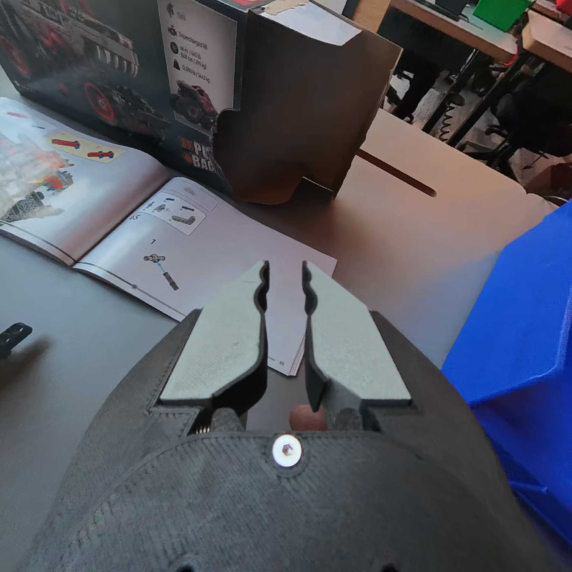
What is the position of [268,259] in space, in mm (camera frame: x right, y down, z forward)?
(-17, -26, 233)

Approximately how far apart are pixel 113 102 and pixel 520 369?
0.37 metres

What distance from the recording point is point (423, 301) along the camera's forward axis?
0.25m

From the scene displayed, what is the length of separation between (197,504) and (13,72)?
1.330 ft

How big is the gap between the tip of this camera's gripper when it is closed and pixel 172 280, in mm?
103

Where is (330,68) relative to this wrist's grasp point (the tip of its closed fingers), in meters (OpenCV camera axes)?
(0.033, -0.144, 0.022)

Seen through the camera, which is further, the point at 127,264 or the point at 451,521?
the point at 127,264

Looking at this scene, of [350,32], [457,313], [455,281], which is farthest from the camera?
[455,281]

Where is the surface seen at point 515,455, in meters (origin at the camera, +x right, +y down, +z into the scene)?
(0.141, 0.105, 0.148)

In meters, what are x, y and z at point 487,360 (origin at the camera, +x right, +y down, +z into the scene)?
(0.141, 0.052, 0.168)

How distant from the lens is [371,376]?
7.0cm

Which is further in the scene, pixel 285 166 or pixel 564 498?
pixel 285 166

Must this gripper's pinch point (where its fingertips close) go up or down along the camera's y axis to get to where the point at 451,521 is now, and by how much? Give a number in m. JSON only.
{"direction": "down", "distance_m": 0.054}

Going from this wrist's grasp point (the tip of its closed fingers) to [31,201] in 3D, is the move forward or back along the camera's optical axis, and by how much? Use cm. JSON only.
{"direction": "forward", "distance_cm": 4.1}

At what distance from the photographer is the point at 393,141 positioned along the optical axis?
39.8cm

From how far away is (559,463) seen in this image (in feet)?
0.66

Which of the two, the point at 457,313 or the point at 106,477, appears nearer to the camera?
the point at 106,477

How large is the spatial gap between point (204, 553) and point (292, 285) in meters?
0.19

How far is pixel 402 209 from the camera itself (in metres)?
0.32

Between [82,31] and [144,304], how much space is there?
209mm

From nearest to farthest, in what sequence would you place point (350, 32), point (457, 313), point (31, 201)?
1. point (350, 32)
2. point (31, 201)
3. point (457, 313)

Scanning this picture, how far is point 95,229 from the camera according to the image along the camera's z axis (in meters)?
0.20

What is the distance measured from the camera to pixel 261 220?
0.836 feet

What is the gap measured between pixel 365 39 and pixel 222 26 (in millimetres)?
108

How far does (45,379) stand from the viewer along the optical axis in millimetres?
153

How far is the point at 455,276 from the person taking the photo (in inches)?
11.12

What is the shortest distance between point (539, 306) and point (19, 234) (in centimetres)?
36.9
